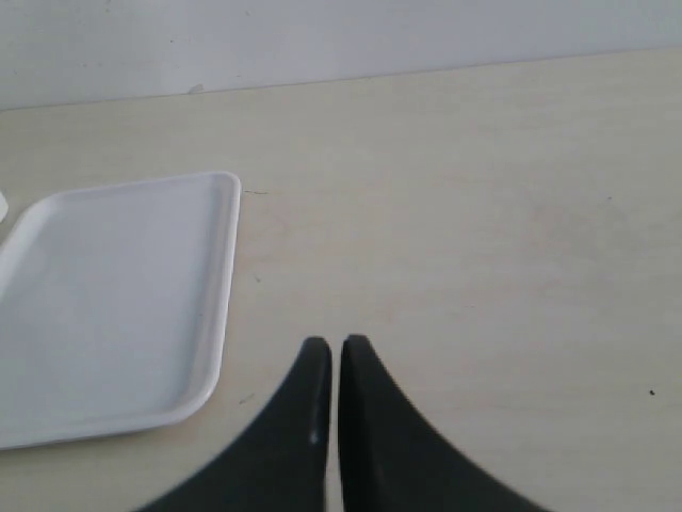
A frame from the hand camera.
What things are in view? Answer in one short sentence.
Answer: A white tray, a pale wooden surface, a white wall or panel behind it, the dark gripper fingers and part of a white object at the left edge are in view.
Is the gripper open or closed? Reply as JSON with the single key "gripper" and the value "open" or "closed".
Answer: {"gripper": "closed"}
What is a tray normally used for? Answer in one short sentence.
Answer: It is normally used for holding or carrying things.
How far is the tray at (108, 289) located from point (98, 22)? No need to be exact. Write numbers in words.
Answer: Thirty-eight centimetres
Point (321, 93) — depth? No need to be exact. Write numbers in words.
Answer: Sixty-four centimetres
